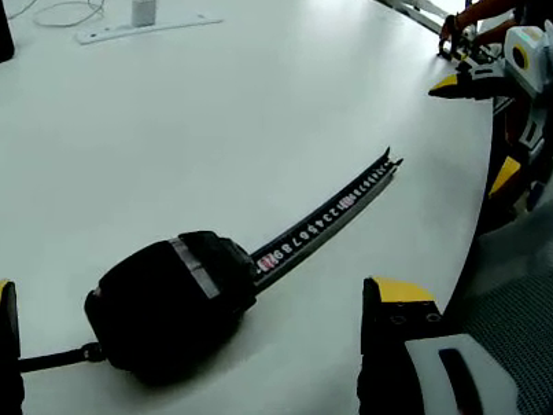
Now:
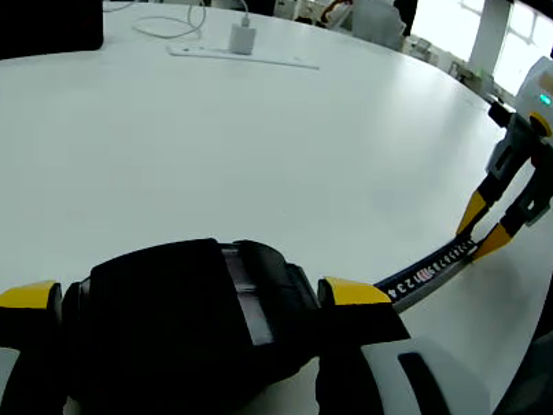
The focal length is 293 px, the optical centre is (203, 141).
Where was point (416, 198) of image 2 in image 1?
[331, 133]
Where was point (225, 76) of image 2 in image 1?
[136, 53]
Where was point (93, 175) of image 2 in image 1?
[52, 190]
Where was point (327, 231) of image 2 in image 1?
[255, 183]
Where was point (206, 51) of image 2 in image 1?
[112, 31]
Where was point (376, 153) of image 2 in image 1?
[288, 98]
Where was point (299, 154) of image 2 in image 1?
[218, 118]
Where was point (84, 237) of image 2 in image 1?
[67, 246]
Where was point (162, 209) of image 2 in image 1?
[118, 202]
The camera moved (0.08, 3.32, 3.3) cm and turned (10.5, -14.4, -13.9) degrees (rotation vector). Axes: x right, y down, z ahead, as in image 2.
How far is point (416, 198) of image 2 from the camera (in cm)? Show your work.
Same point in image 1: (331, 133)
Lens distortion: too large to triangulate
Estimated depth ≈ 23.6 cm
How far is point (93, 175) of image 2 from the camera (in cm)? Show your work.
Same point in image 1: (52, 190)
Lens distortion: too large to triangulate
Estimated depth ≈ 20.7 cm
